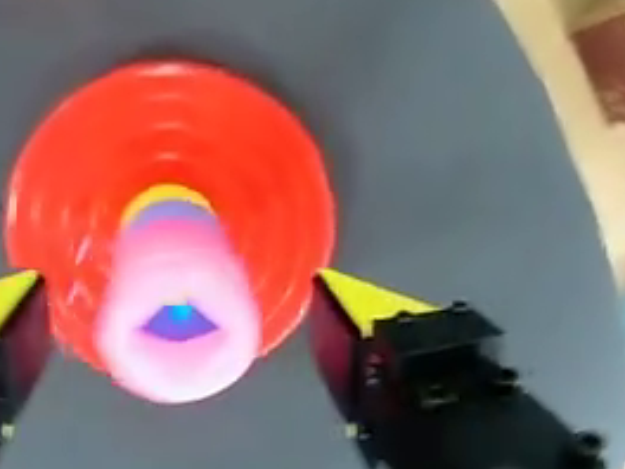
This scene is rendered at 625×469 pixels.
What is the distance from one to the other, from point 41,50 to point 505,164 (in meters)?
0.291

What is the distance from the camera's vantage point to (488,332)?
0.288 feet

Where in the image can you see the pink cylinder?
(178, 344)

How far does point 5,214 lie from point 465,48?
29.0 cm

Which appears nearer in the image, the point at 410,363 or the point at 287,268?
the point at 410,363

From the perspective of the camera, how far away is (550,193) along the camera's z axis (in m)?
0.327

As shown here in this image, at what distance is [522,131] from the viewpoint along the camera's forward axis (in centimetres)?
31.2

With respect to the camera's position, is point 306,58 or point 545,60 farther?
point 545,60

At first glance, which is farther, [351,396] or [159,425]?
[159,425]

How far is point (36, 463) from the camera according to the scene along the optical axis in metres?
0.270

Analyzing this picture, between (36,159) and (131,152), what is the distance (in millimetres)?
50

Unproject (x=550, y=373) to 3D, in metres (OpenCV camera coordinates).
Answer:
(0.191, 0.120, 0.359)

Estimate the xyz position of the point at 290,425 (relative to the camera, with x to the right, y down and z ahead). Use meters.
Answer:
(-0.008, 0.123, 0.305)

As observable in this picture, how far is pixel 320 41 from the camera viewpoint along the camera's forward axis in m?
0.266

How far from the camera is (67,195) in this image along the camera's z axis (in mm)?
229

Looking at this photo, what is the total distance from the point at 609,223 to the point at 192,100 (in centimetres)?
145.3

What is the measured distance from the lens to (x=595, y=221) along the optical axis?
0.346 metres

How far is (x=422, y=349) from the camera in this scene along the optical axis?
85 millimetres
